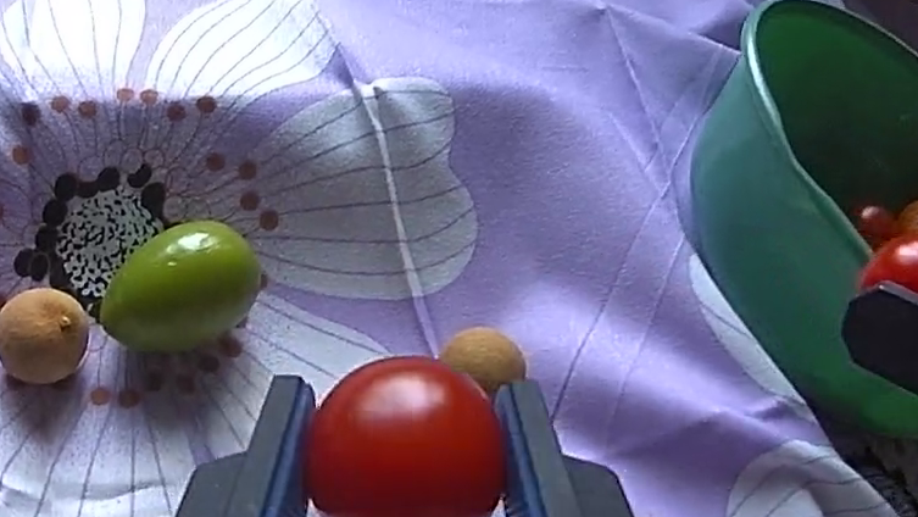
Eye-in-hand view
Starting at the red tomato seen at 401,448 and applying the offset to the green fruit seen at 184,288 twice, on which side of the green fruit seen at 184,288 do you land, left or right? Left
Is the green bowl seen at 828,112's pixel x-coordinate greater than half the image width? Yes
Sweeping across the picture rightward, which of the green fruit seen at 184,288 or the red tomato seen at 401,448 gets touched last? The red tomato
If the camera faces along -z, as in OpenGL, which would have the smaller z coordinate, the green fruit seen at 184,288 or the red tomato seen at 401,448? The green fruit
